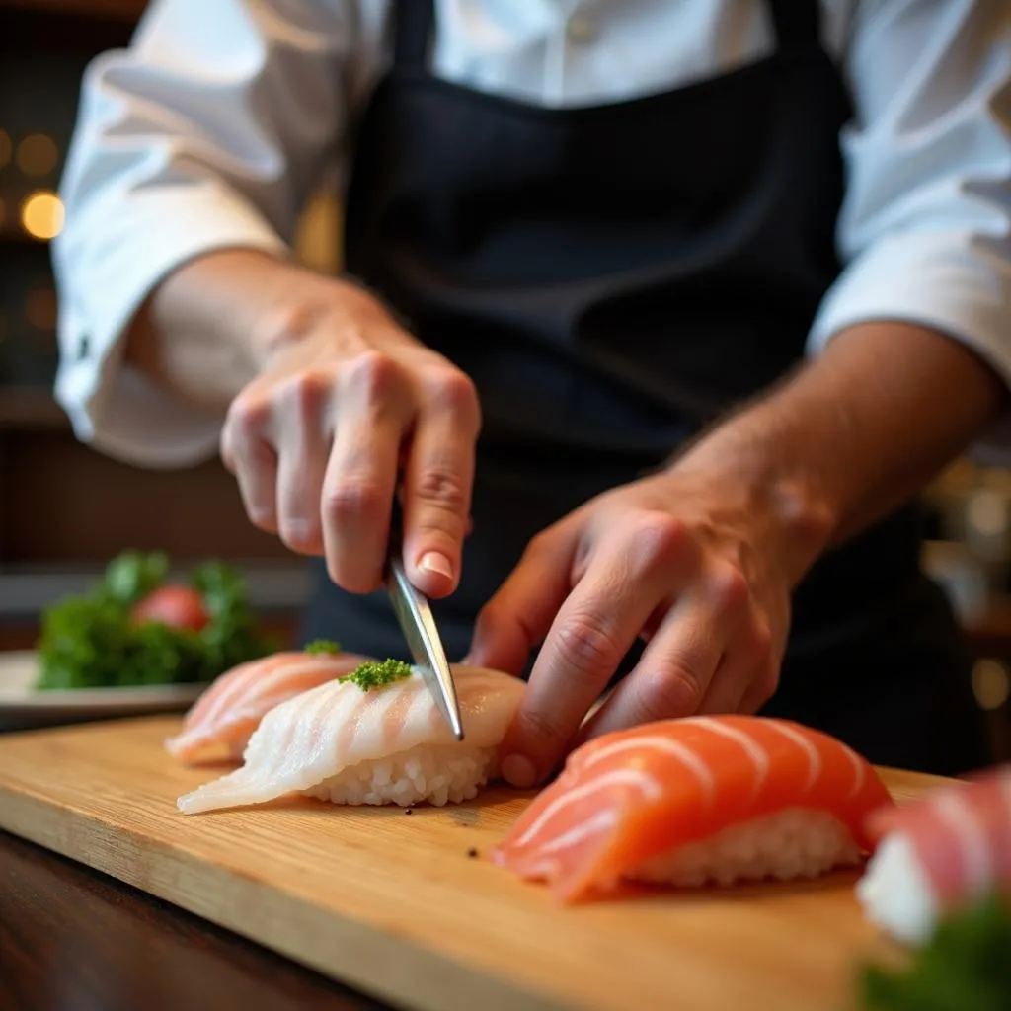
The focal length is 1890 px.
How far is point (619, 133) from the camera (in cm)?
60.0
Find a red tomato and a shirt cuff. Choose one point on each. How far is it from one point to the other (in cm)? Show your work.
Red tomato: at (173, 608), depth ≈ 79.2 cm
Shirt cuff: at (116, 302), depth ≈ 57.6 cm
Offset in the image plane ≈ 10.7 cm
Depth offset = 79.2 − 57.6 = 21.6 cm
Total distance = √(offset in the image plane² + depth offset²) = √(10.7² + 21.6²) = 24.1 cm
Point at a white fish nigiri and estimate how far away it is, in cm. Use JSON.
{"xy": [372, 744], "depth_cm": 45.8}
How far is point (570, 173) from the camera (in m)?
0.601
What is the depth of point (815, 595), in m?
0.586
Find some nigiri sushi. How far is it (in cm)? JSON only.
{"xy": [696, 807], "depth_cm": 40.3}
